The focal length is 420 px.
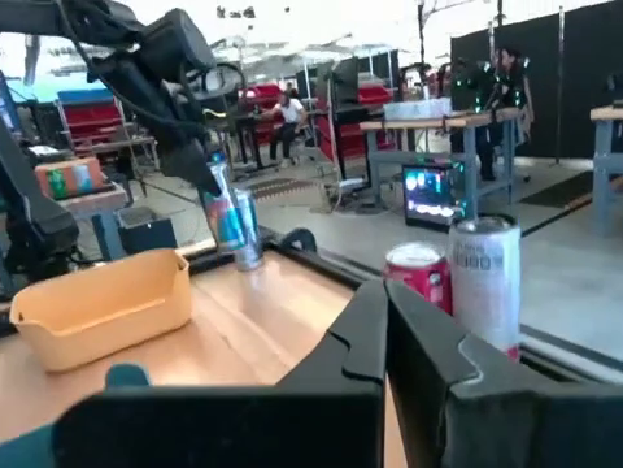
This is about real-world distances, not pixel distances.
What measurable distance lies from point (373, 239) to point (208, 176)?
2.867 metres

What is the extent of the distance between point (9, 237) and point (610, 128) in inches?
120.75

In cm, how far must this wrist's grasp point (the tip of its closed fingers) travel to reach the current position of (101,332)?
51.1

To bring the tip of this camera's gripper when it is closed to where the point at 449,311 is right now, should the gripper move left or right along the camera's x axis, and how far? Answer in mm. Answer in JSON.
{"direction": "right", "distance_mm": 106}

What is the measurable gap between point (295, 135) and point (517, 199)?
301.7 centimetres

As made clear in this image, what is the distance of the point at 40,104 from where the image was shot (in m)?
4.841

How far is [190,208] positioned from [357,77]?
7.753 feet

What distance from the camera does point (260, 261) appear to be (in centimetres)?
76.7

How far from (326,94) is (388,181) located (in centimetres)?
117.4

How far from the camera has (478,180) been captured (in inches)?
135.16

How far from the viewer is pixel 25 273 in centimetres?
65.7

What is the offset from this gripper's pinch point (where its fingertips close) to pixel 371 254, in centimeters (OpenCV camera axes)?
(43.5, 13.1, 300.3)

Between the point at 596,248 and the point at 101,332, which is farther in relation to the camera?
the point at 596,248

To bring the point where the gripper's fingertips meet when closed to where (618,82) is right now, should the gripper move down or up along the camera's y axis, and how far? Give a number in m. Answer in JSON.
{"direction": "up", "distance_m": 0.998}

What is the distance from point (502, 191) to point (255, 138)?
3343 millimetres

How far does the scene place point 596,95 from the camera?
401.6 centimetres

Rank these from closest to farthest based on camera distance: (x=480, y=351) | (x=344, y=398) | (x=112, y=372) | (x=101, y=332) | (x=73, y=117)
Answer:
(x=344, y=398) < (x=480, y=351) < (x=112, y=372) < (x=101, y=332) < (x=73, y=117)

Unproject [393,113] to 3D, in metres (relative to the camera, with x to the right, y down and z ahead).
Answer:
(0.754, -1.093, 3.779)

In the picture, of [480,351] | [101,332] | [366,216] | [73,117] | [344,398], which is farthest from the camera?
[73,117]

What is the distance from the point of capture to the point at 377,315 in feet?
0.272

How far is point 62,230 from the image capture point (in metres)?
0.669

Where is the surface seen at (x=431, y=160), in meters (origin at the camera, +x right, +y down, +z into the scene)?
(0.999, -0.609, 3.425)

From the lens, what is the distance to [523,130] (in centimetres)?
397.1

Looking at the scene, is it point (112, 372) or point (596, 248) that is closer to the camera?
point (112, 372)

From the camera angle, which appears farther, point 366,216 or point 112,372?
point 366,216

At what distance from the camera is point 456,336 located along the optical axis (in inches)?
2.89

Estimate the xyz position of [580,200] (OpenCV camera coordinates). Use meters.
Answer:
(2.355, -0.290, 3.491)
